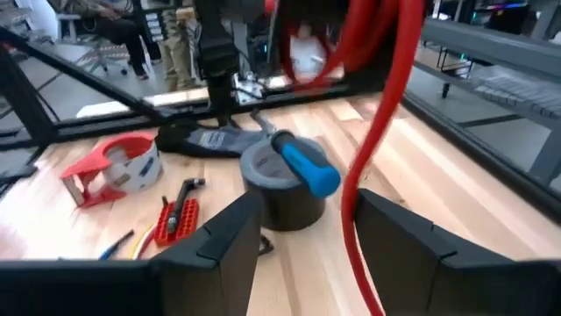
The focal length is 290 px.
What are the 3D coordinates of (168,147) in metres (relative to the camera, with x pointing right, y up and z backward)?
(-0.199, 0.015, -0.509)

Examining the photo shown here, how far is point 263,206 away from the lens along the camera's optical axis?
0.33 m

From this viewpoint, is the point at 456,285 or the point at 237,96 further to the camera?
the point at 237,96

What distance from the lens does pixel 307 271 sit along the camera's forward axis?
11.80 inches

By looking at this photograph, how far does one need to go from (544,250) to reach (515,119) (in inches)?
87.63

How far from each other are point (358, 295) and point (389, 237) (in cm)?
23.1

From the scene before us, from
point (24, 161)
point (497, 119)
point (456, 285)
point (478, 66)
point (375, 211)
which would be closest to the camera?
point (456, 285)

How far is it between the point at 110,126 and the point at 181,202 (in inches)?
12.77

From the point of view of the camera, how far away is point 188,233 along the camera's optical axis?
13.58 inches

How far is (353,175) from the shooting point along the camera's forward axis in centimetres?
9.6

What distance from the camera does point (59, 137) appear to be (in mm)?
577

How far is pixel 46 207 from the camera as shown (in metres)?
0.42

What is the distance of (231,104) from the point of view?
607mm

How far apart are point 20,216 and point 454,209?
600 millimetres

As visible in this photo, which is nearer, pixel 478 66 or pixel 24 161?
pixel 24 161

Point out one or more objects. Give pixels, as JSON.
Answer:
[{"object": "hanging strand", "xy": [358, 165]}]

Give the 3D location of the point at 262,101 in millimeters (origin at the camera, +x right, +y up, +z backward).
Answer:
(-37, 120, -621)

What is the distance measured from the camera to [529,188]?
35.2 cm
